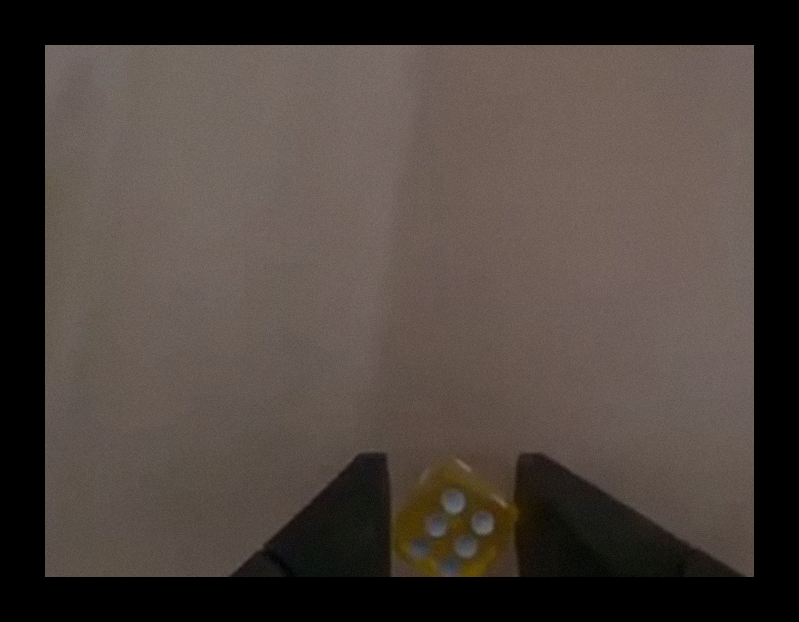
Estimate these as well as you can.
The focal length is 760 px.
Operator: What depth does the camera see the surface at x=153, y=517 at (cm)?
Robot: ~11.8 cm.
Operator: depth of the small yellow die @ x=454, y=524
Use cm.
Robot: ~10.8 cm.
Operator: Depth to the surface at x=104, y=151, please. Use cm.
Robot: ~12.5 cm.
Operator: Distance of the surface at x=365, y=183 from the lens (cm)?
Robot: ~12.3 cm.
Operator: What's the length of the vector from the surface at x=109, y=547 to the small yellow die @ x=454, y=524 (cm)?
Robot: ~5.5 cm.
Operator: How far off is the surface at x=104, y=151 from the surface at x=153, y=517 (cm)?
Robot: ~6.0 cm.
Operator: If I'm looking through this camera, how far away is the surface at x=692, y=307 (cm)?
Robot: ~12.0 cm.
